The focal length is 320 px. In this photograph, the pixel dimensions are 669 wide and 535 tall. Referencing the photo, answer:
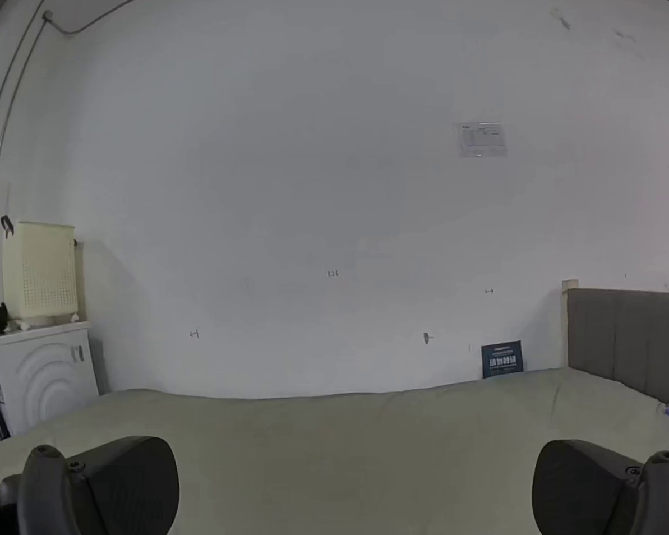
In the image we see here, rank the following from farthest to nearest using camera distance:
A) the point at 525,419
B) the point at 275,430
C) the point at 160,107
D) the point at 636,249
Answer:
the point at 160,107 > the point at 636,249 > the point at 275,430 > the point at 525,419

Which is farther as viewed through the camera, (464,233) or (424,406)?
(464,233)

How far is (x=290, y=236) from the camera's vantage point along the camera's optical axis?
1259mm

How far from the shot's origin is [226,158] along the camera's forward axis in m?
1.308

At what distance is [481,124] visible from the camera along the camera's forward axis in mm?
1190

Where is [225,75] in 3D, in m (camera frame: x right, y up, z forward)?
(-0.542, 0.932, 1.331)

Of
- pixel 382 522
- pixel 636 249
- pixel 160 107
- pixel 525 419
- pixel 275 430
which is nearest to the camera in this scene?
pixel 382 522

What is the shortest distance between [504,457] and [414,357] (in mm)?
645

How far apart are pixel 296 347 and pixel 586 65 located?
207.4cm

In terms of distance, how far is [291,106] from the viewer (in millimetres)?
1284

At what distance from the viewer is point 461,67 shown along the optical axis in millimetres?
1211

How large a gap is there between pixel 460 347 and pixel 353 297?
466 millimetres

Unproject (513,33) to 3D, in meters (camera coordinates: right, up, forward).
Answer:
(0.887, 1.234, 1.189)

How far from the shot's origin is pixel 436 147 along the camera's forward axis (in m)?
1.209

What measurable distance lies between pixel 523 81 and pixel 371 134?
0.813 metres

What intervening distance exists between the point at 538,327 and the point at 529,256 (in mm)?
298

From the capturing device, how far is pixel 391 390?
3.878 ft

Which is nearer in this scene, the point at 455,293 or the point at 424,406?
the point at 424,406

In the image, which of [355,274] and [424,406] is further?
[355,274]

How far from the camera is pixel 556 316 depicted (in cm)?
111.2

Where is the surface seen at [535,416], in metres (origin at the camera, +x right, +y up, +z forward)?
(0.532, -0.396, 0.674)

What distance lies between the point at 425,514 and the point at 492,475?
171 mm

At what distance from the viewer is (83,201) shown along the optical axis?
1422mm
